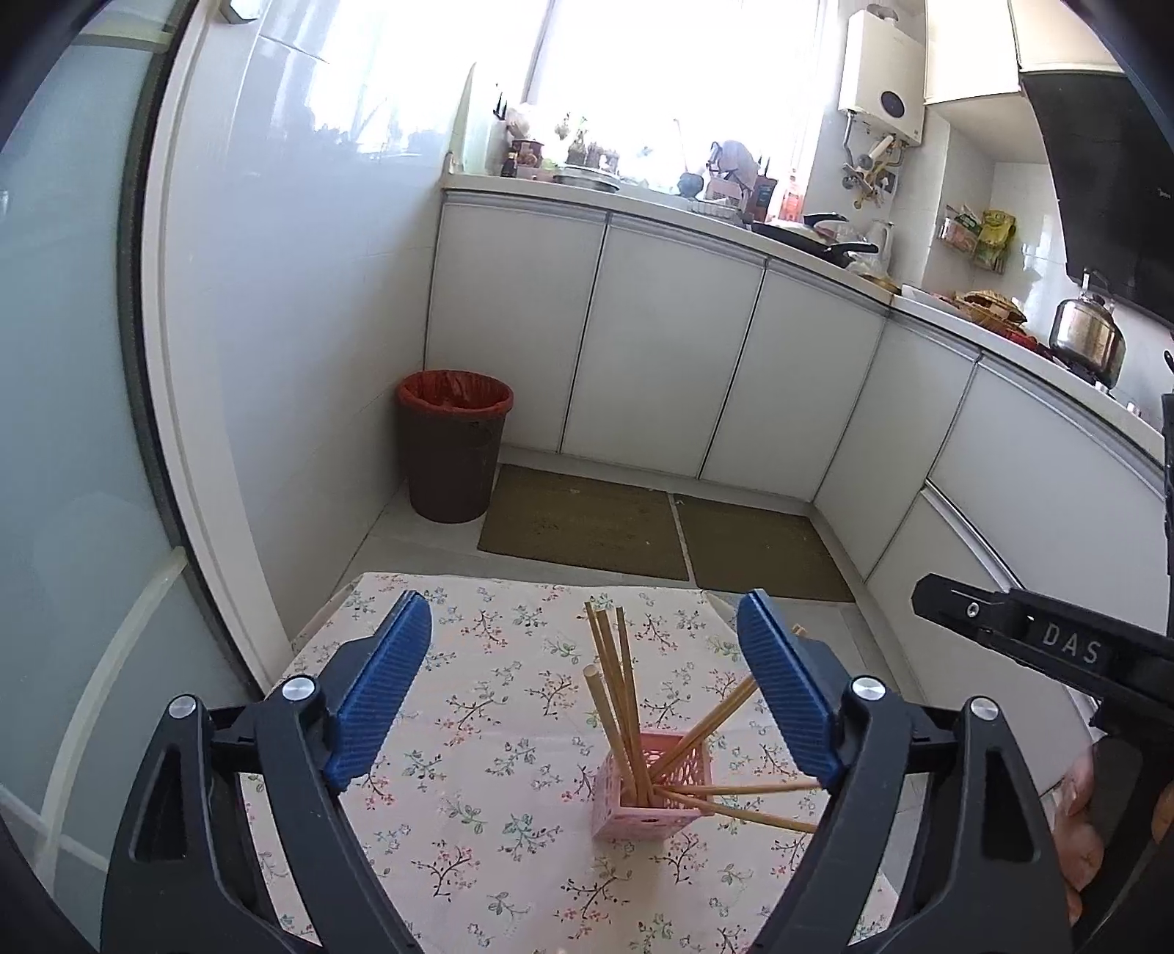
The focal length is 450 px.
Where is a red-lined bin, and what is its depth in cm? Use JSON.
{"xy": [453, 456], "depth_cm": 91.1}
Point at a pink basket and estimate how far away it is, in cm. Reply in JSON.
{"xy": [646, 797], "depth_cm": 29.0}
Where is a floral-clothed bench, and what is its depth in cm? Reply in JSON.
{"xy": [470, 705], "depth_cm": 39.1}
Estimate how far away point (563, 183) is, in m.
1.159
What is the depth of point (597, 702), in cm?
22.9
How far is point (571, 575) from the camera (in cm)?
94.7
